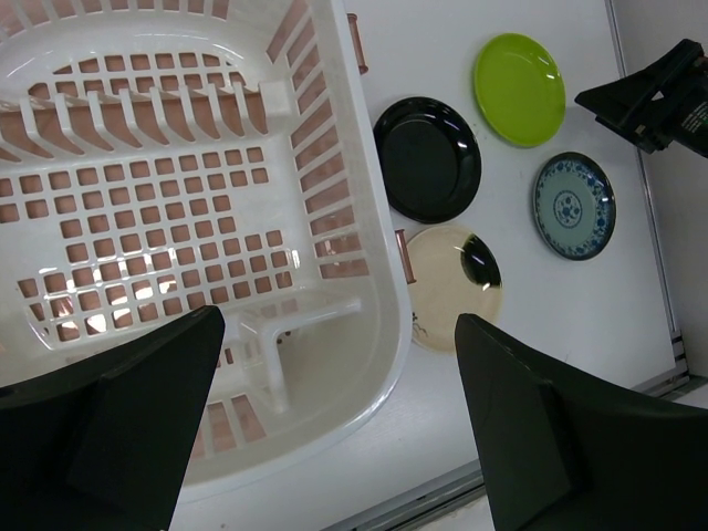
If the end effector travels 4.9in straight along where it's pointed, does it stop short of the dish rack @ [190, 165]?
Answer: yes
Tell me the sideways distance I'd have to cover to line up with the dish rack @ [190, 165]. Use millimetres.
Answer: 154mm to the left
